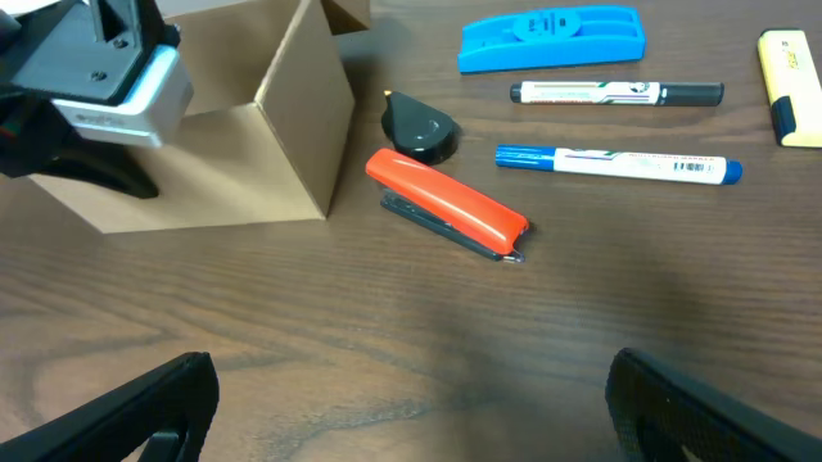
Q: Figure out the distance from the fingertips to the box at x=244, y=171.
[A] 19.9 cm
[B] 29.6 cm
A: [A]
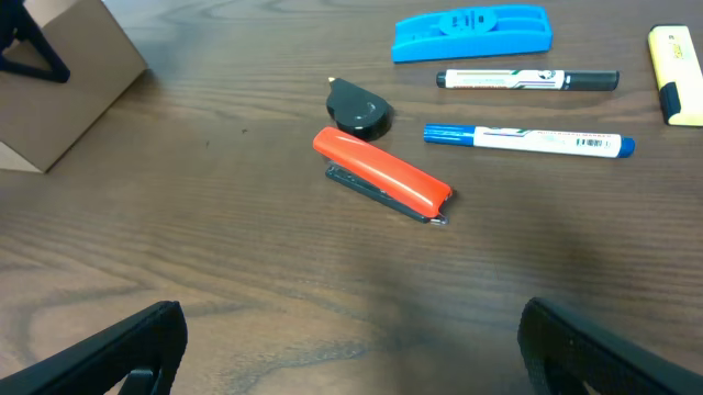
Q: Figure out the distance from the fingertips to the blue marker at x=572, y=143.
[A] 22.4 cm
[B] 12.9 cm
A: [A]
